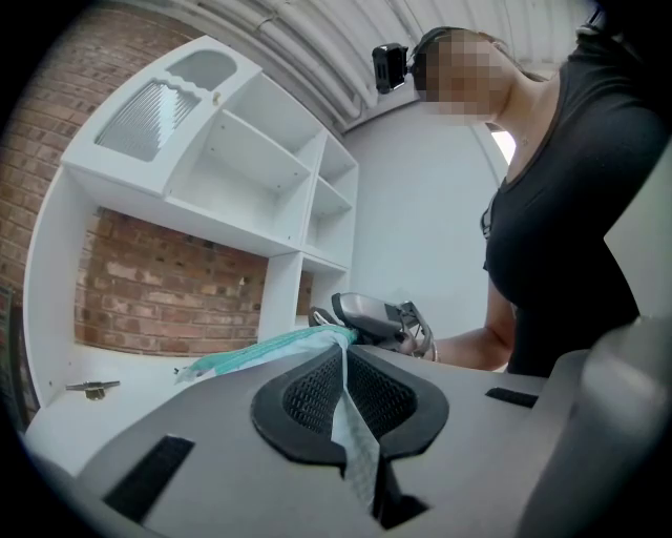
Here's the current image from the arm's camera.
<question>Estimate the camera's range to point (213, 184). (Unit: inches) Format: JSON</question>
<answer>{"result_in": 18.5}</answer>
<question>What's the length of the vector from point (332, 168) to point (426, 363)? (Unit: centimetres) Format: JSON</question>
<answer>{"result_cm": 106.1}</answer>
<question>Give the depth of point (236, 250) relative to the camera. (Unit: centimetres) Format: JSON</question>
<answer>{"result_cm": 62.1}</answer>
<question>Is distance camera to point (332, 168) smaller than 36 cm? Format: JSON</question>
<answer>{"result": false}</answer>
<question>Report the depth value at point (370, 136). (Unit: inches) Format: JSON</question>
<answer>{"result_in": 45.4}</answer>
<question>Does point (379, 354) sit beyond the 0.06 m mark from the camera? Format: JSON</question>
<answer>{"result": true}</answer>
